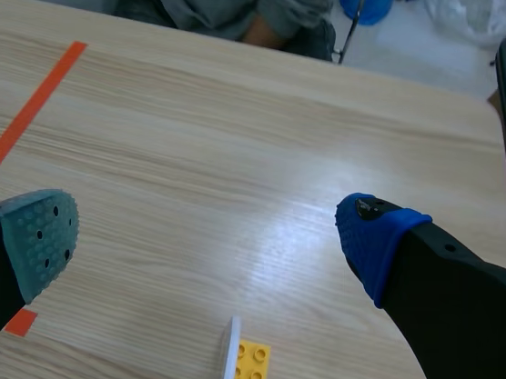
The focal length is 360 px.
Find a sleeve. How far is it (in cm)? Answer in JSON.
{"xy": [290, 4], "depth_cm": 64.9}
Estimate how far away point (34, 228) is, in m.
0.098
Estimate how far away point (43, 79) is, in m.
0.425
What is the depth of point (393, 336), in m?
0.307
